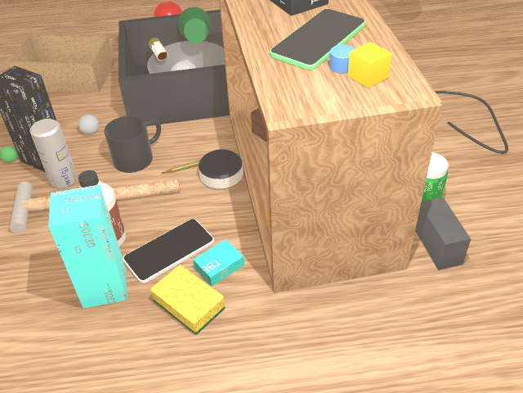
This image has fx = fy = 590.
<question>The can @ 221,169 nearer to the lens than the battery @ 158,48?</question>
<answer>Yes.</answer>
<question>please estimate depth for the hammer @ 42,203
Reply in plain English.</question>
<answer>Its depth is about 108.5 centimeters.</answer>
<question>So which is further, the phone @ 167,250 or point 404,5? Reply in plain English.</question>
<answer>Point 404,5 is more distant.</answer>
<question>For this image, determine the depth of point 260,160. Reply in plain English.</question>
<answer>116.1 centimeters, roughly.</answer>
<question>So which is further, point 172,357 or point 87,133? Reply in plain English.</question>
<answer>It's point 87,133.</answer>
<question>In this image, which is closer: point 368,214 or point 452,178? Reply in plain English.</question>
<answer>Point 368,214 sits closer.</answer>
